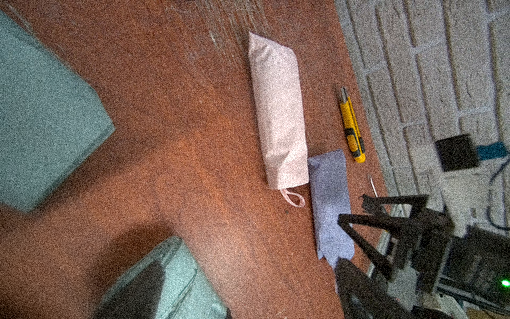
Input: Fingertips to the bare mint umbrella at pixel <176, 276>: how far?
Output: Distance from the fingertips to the bare mint umbrella at pixel <176, 276>: 3.1 inches.
